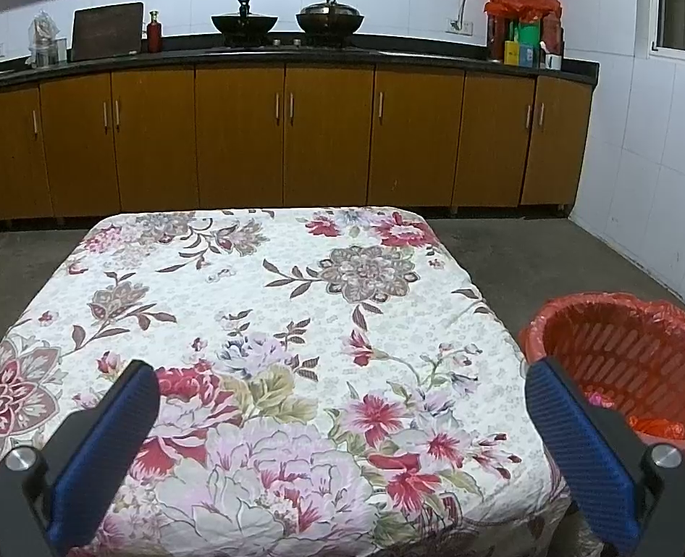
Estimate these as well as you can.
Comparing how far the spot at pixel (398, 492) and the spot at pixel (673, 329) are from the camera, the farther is the spot at pixel (673, 329).
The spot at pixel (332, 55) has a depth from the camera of 1.7 m.
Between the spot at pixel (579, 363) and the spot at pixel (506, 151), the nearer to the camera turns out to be the spot at pixel (579, 363).
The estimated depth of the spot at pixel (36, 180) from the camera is 1.7 m.
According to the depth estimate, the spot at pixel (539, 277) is 1.6 m from the camera.
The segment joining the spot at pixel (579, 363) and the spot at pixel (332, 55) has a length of 1.6 m.
